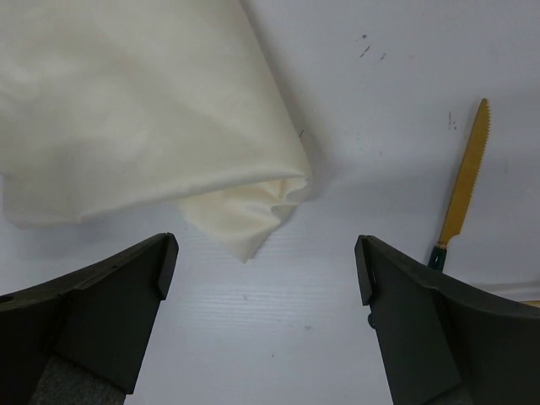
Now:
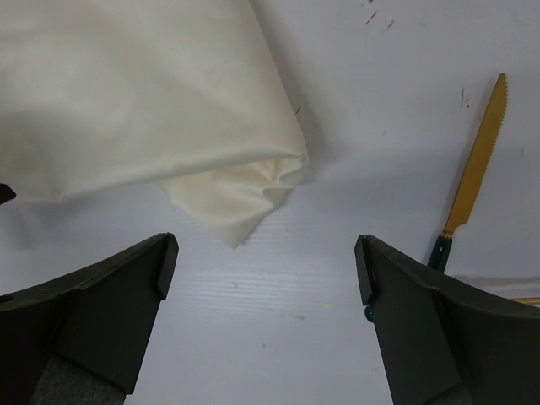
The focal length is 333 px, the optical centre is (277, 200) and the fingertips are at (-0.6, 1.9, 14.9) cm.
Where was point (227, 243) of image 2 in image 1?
[238, 257]
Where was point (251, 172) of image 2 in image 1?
[260, 191]
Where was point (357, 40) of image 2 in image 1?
[353, 71]
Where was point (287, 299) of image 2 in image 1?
[294, 309]
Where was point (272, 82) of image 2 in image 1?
[278, 110]
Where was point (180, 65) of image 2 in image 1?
[194, 96]
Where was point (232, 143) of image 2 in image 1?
[243, 165]
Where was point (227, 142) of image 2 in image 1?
[238, 164]
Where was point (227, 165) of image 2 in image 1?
[237, 185]
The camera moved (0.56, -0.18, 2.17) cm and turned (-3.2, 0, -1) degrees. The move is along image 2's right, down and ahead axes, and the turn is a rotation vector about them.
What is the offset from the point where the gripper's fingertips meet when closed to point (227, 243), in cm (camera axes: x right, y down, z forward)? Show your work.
In image 1: (238, 257)
Lens distortion: small
Without the rotation = (238, 257) rotated by (3.2, 0, 1) degrees = (237, 237)
Parallax in x = 237 − 227 = 10 px
Pixels from centre = 237 − 277 = -40 px
Depth = (focal length × move right − pixels from centre × move ahead) / parallax = (333 × 0.56 − (-40) × 2.17) / 10 = (186.48 − (-86.8)) / 10 = 273.28 / 10 = 27.3 cm
Right of the camera = (x − centre x) × depth / focal length = (227 − 277) × 27.3 / 333 = -4.1 cm
Down from the camera = (y − centre y) × depth / focal length = (243 − 200) × 27.3 / 333 = 3.5 cm
Offset = (right, down, depth) − fingertips = (-4.1, 3.5, 27.3) − (-0.6, 1.9, 14.9) = (-3.5, 1.6, 12.4) cm
Between the fingers? no
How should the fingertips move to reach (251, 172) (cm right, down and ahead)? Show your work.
In image 1: (260, 191)
Lens distortion: small
Without the rotation = (260, 191) rotated by (3.2, 0, 1) degrees = (260, 172)
Parallax in x = 260 − 251 = 9 px, too small to triangulate
Estimated depth ≈ 26.0 cm
Right of the camera = (x − centre x) × depth / focal length = (251 − 277) × 26.0 / 333 = -2.0 cm
Down from the camera = (y − centre y) × depth / focal length = (172 − 200) × 26.0 / 333 = -2.2 cm
Offset = (right, down, depth) − fingertips = (-2.0, -2.2, 26.0) − (-0.6, 1.9, 14.9) = (-1.4, -4.1, 11.1) cm
Between the fingers? no
